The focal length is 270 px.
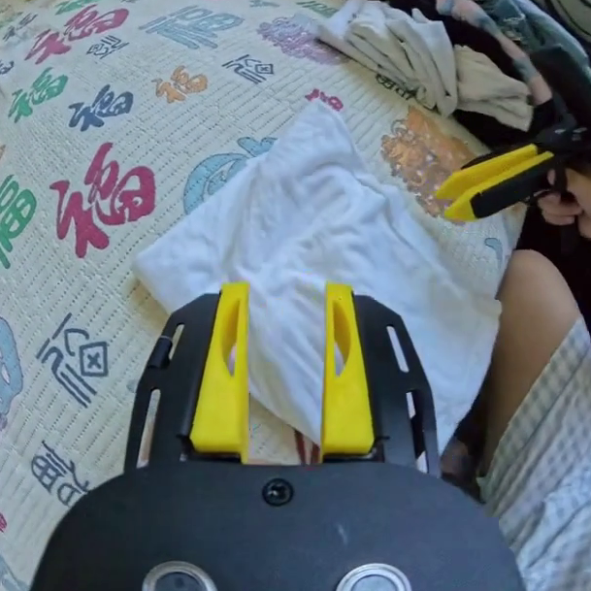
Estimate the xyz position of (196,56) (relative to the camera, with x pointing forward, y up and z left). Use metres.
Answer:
(0.268, 0.325, 0.135)

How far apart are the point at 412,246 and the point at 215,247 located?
20.6 centimetres

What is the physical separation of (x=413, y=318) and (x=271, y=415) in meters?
0.169

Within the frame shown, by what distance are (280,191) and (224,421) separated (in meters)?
0.218

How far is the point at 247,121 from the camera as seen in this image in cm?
26.6

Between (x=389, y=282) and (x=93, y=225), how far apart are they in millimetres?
296

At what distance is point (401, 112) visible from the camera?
12.91 inches

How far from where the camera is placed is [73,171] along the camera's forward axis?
21.1 cm

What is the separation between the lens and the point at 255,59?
28.8cm

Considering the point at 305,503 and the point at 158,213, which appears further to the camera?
the point at 158,213

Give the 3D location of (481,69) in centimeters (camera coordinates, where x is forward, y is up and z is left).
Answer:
(26.3, 33.5, -29.0)

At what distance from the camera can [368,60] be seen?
324 mm

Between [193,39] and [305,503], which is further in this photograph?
[193,39]

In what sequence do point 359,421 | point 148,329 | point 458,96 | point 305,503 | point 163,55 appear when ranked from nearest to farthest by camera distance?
point 305,503
point 359,421
point 148,329
point 163,55
point 458,96

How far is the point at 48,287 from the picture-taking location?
19.4 cm

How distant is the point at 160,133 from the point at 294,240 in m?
0.191

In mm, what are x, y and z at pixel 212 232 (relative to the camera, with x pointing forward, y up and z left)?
(225, 54, 72)

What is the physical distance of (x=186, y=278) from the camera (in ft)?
0.698

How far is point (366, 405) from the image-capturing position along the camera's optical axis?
72 mm

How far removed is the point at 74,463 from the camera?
17.6 centimetres

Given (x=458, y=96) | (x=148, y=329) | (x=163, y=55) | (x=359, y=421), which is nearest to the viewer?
(x=359, y=421)

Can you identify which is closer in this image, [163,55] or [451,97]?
[163,55]
